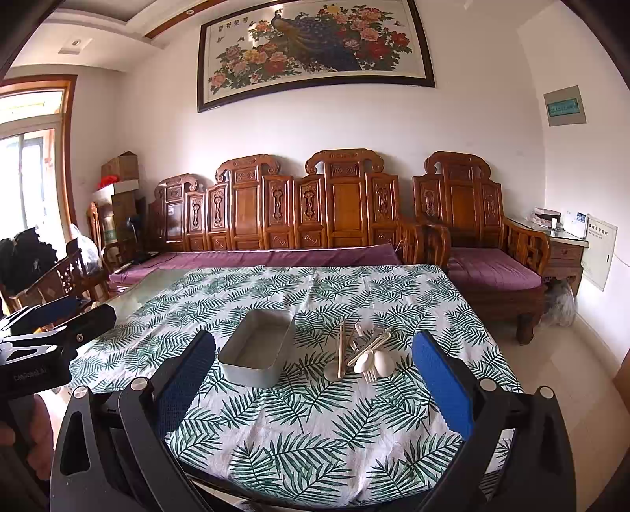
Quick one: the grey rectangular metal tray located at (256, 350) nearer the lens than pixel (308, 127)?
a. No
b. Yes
b. Yes
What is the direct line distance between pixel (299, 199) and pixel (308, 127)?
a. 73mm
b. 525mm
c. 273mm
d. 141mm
b. 525mm
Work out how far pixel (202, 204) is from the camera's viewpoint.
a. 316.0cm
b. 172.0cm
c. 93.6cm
b. 172.0cm
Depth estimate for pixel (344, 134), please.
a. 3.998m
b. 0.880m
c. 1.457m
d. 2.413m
c. 1.457m
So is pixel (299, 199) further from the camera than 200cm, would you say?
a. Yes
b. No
b. No
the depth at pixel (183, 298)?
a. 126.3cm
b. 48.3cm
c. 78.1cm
c. 78.1cm
